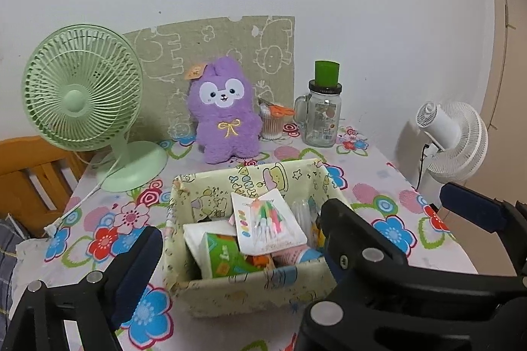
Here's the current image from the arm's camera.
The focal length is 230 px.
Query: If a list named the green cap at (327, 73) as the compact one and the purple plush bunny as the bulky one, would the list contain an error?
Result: no
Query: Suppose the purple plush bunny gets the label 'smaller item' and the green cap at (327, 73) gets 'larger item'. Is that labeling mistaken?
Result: yes
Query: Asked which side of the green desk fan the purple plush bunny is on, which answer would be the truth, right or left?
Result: right
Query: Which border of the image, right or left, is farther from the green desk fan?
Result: right
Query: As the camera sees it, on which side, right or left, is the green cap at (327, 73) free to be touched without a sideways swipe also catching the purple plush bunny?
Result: right
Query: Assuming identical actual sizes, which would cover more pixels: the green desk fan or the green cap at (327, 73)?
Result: the green desk fan
